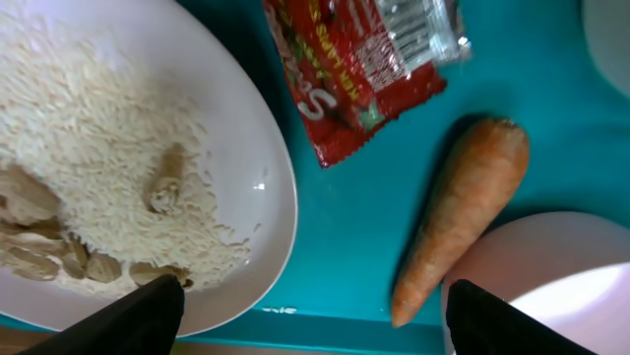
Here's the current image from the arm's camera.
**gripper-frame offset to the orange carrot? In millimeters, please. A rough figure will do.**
62 right; 2 up; 37 forward

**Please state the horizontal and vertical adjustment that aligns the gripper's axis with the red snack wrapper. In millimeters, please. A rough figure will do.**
18 right; 57 up

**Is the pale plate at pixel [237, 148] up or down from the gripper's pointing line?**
up

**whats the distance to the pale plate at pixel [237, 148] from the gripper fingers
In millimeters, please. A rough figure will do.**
69

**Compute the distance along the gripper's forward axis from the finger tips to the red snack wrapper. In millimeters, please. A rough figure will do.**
49

